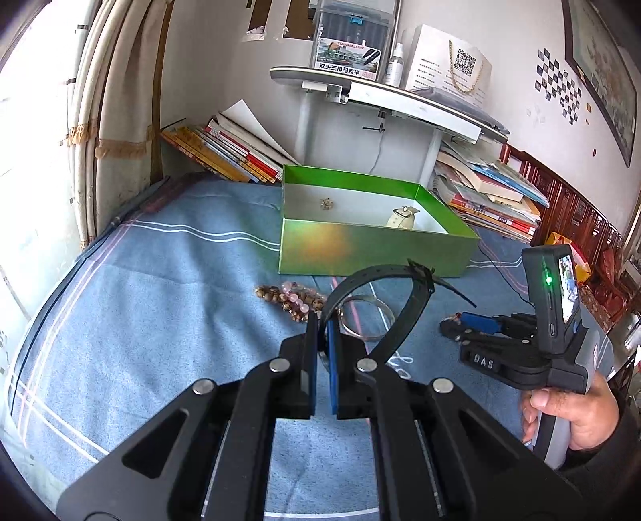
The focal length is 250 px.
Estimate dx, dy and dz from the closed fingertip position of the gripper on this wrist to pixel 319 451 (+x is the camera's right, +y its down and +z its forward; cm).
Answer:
(0.0, 10.6, 0.4)

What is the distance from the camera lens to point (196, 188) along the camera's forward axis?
439mm

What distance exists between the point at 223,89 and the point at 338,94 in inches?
14.32

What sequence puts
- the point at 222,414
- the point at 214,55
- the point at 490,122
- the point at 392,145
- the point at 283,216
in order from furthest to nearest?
the point at 392,145
the point at 214,55
the point at 490,122
the point at 283,216
the point at 222,414

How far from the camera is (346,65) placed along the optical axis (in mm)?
372

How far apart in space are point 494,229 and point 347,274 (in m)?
0.472

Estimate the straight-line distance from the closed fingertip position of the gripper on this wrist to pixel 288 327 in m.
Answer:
0.106

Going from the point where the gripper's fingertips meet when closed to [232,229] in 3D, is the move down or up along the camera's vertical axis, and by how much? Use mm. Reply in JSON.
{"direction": "up", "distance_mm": 72}

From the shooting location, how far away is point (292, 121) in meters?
0.557

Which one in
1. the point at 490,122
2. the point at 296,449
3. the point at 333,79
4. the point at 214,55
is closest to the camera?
the point at 296,449

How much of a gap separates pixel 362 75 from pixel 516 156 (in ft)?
2.224

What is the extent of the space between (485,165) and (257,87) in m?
0.564

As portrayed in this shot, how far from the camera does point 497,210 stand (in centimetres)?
47.9

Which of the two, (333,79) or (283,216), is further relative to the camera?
(333,79)

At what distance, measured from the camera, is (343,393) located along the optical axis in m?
0.068

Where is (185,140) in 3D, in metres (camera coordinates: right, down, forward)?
(-0.280, -0.237, 0.420)

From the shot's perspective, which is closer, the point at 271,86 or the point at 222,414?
the point at 222,414

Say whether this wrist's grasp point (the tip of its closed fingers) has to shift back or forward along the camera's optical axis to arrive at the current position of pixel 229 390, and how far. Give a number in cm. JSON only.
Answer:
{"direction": "back", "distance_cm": 5.9}

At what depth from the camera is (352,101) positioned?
31.7cm

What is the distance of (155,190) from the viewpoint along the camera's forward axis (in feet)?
1.252

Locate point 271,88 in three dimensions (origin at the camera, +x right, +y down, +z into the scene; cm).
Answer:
(-12.2, -41.2, 50.4)

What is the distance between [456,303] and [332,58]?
0.472 m

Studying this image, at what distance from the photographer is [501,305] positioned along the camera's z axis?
0.299 m

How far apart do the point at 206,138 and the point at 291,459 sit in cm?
52.6

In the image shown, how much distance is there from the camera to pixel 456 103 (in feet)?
1.156

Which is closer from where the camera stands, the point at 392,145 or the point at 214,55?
the point at 214,55

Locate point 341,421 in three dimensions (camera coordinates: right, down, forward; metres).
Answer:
(0.016, 0.128, 0.156)
